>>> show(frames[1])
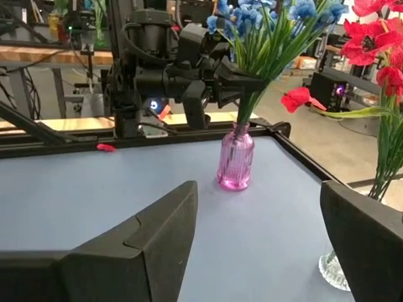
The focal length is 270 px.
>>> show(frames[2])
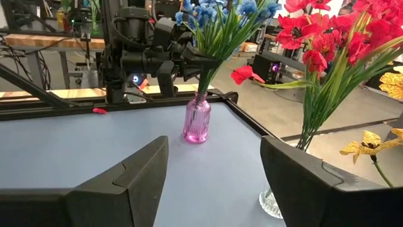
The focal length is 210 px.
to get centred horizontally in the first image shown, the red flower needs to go left.
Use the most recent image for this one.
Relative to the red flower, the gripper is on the left.
